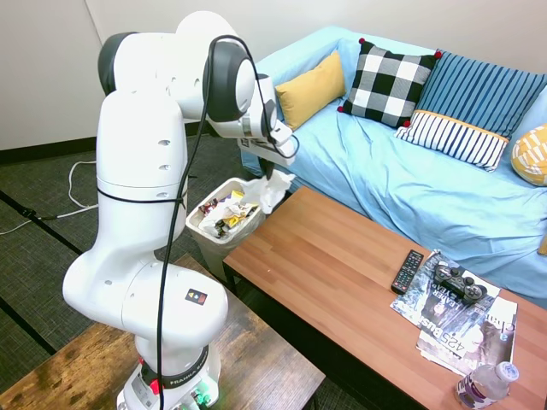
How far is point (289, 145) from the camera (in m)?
0.961
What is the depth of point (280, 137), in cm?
93.3
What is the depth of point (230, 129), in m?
0.839
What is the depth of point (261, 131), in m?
0.833
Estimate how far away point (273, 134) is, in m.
0.936
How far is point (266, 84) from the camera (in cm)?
85.5
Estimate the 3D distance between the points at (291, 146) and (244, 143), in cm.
16.8
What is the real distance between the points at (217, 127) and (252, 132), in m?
0.088
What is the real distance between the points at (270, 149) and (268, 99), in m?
0.174
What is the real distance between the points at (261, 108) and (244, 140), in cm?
24.1
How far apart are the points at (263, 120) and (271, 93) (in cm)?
10.9
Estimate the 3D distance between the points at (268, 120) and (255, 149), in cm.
21.7
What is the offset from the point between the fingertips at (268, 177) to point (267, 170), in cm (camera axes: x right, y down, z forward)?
-0.2, -1.9, -4.0
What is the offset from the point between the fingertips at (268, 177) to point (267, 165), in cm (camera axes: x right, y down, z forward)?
-0.2, -3.3, -5.7
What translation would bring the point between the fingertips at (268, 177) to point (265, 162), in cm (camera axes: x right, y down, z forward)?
-1.0, -4.1, -5.6
